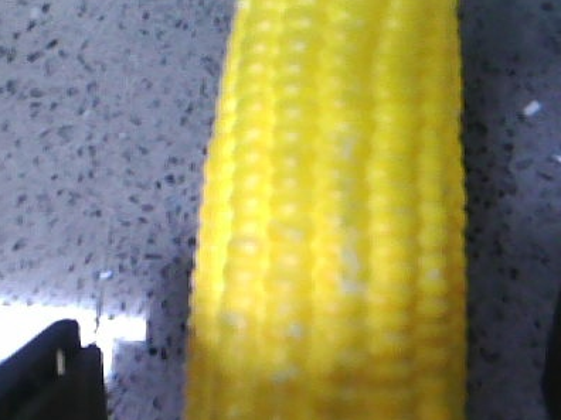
Prompt: how far is the bright yellow corn cob at (326,379) away from the gripper tips
A rough figure will do. Reply in plain English.
Response: The gap between the jaw tips and the bright yellow corn cob at (326,379) is about 1 centimetre.

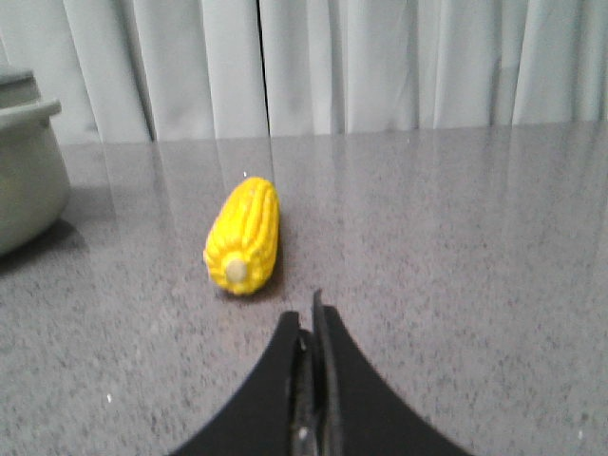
Prompt: how far is the bright yellow corn cob at (239,254) away from the gripper tips
A rough figure will do. Reply in plain English.
Response: The gap between the jaw tips and the bright yellow corn cob at (239,254) is about 19 centimetres.

